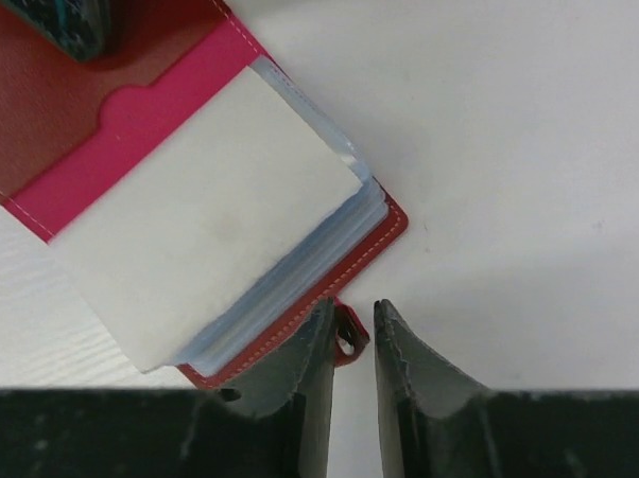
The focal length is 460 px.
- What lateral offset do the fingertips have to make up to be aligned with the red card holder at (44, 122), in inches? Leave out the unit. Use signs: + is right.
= -4.2
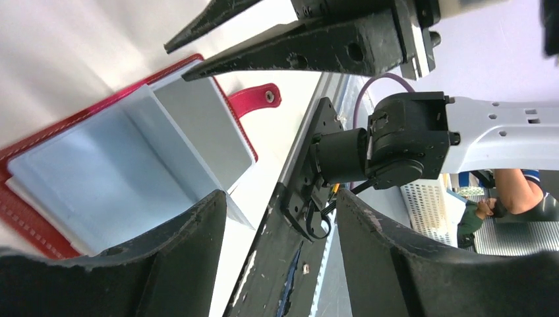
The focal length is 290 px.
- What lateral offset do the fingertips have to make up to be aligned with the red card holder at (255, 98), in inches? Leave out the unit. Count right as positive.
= -0.9
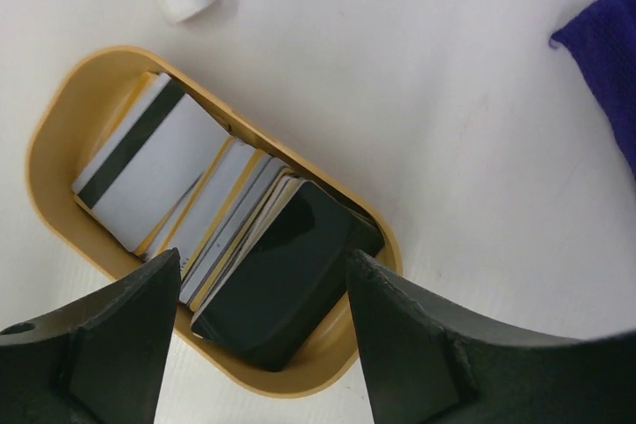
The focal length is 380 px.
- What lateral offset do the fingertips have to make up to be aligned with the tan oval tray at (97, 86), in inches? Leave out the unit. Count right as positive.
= -3.4
